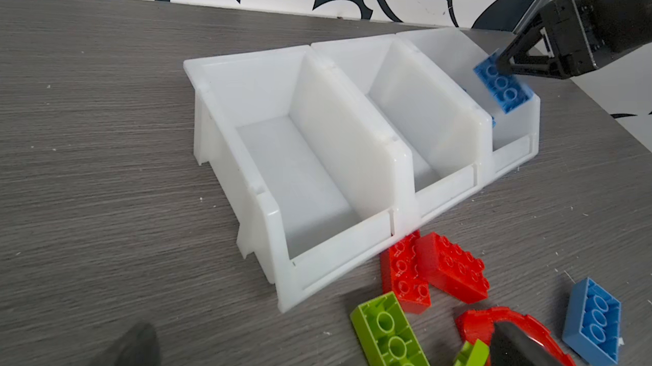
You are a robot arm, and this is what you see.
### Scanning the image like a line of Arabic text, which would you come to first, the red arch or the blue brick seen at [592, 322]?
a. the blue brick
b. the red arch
a. the blue brick

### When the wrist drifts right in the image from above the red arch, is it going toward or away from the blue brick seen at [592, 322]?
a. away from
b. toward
b. toward

